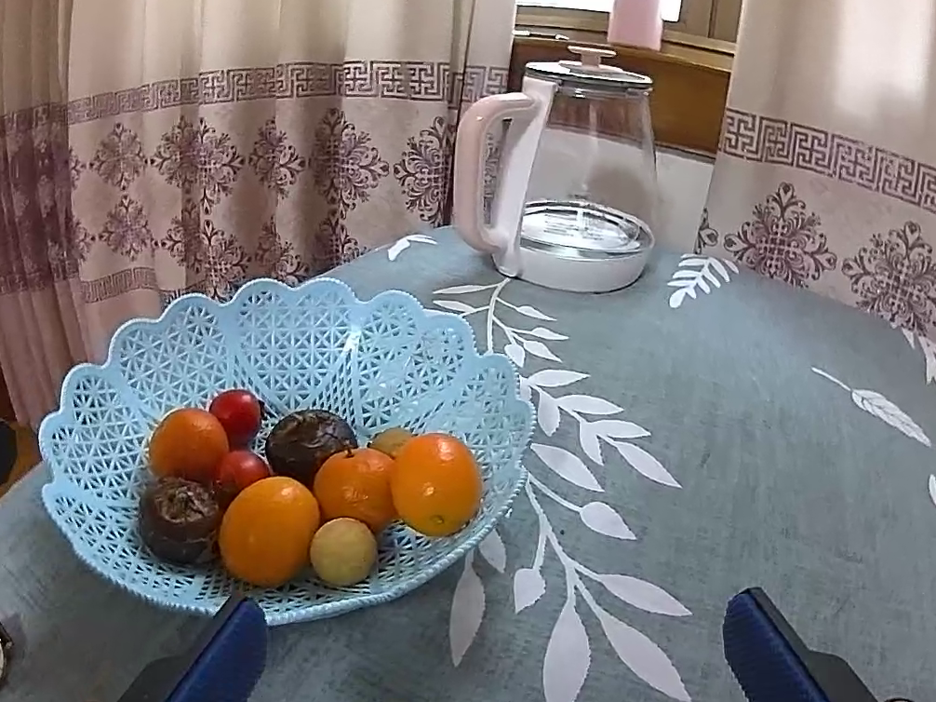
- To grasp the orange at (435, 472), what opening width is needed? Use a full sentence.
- The estimated width of the orange at (435, 472) is 1.4in.
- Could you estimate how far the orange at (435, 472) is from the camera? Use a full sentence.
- From the lens, the orange at (435, 472) is about 8.4in away.
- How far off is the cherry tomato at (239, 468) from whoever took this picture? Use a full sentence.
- Seen from the camera, the cherry tomato at (239, 468) lies at a depth of 9.0in.
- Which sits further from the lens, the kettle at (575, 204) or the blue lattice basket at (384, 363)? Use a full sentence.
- Measured from the camera, the farther of the blue lattice basket at (384, 363) and the kettle at (575, 204) is the kettle.
